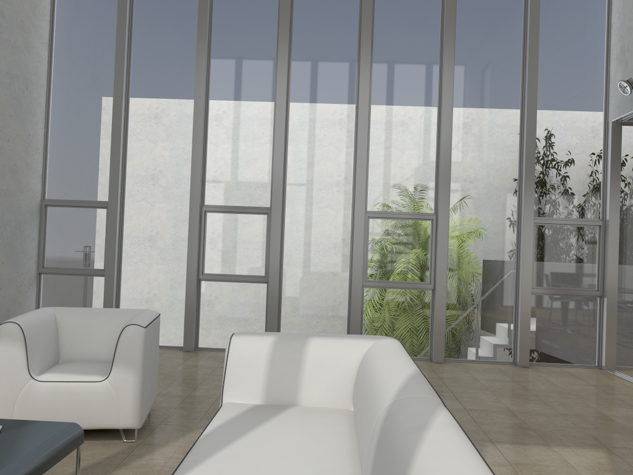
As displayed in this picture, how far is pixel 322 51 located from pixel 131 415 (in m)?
4.47

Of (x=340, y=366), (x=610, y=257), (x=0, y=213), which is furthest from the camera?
(x=610, y=257)

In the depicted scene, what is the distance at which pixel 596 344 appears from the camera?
6.00 meters

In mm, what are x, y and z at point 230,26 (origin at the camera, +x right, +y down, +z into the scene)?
(-971, -2393, 6215)

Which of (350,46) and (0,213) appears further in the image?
(350,46)

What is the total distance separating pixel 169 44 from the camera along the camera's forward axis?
6233 millimetres

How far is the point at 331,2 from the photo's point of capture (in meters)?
6.18

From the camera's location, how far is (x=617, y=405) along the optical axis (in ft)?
14.7

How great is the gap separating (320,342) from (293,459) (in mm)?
916

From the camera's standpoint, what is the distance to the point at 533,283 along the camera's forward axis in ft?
19.8

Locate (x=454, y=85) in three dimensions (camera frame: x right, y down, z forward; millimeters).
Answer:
(1541, -1700, 6115)

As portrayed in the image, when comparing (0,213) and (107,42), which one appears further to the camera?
(107,42)

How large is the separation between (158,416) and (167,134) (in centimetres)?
349

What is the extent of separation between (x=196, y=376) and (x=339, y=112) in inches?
127

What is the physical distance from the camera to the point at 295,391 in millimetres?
2837

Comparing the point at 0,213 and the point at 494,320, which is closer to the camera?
the point at 0,213

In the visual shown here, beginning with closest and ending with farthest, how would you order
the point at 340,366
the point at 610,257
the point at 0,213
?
the point at 340,366 < the point at 0,213 < the point at 610,257

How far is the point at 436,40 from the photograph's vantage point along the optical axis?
613cm

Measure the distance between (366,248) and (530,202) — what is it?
1832 mm

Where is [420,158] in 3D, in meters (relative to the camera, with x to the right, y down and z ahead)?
(1.15, -0.89, 6.11)

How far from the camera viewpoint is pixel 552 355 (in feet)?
19.7

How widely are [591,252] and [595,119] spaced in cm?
146

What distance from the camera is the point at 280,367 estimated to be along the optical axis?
287cm
